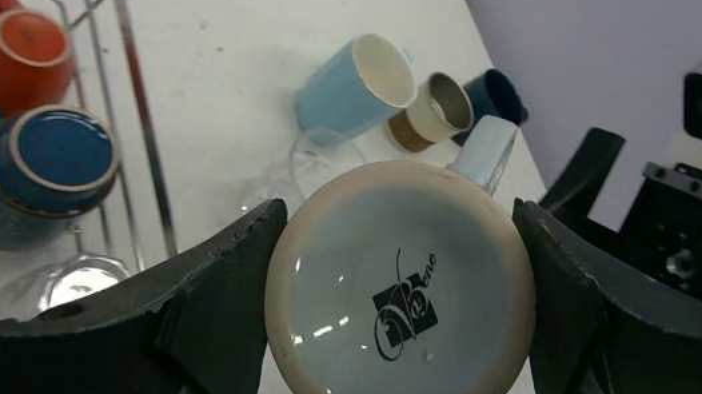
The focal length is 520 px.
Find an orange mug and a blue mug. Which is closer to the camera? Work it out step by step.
Orange mug: at (32, 63), depth: about 29.7 cm
Blue mug: at (365, 86), depth: about 46.1 cm
Depths: 29.7 < 46.1
Answer: orange mug
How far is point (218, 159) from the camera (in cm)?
45.1
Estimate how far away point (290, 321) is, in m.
0.116
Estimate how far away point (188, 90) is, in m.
0.459
